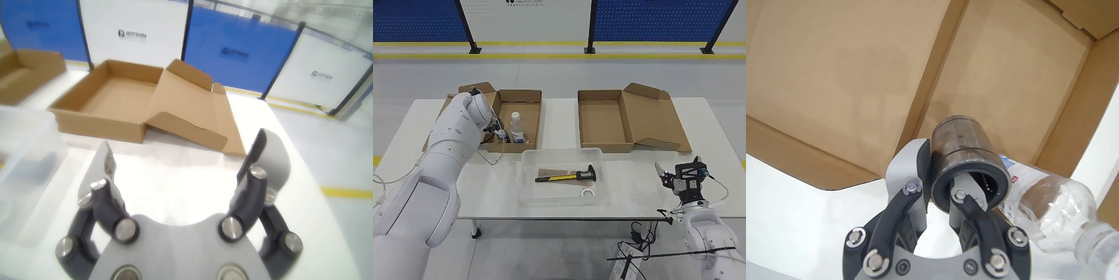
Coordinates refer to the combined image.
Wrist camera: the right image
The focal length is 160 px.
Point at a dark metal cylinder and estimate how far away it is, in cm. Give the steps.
Location: (962, 151)
Endpoints: (930, 165), (1000, 159)
Apparent size = √((1000 − 930)² + (165 − 159)²) = 70 px
Real size ≈ 5.0 cm
Distance = focal length × real size / apparent size = 160 × 5.0 / 70 = 11.4 cm
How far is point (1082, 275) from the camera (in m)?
0.226
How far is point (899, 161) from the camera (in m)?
0.106
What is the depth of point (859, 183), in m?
0.147
